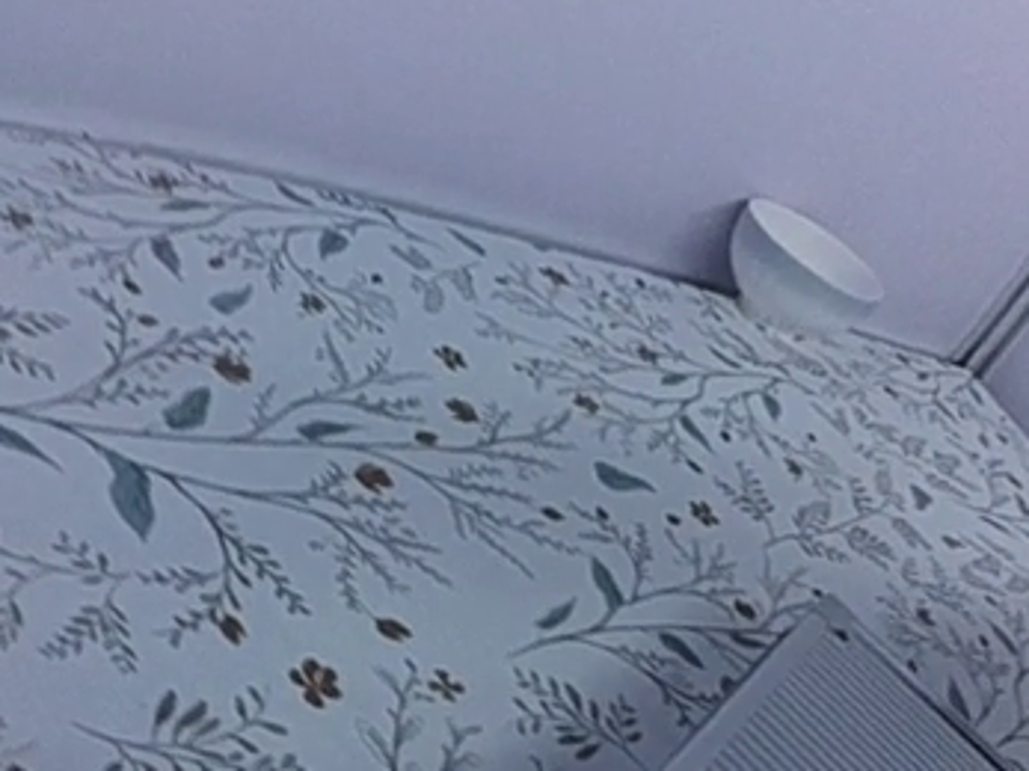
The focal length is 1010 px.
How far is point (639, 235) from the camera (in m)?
0.70
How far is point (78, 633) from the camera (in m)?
0.27
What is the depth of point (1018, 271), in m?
0.91
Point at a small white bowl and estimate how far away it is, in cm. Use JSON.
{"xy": [799, 277], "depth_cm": 65.6}
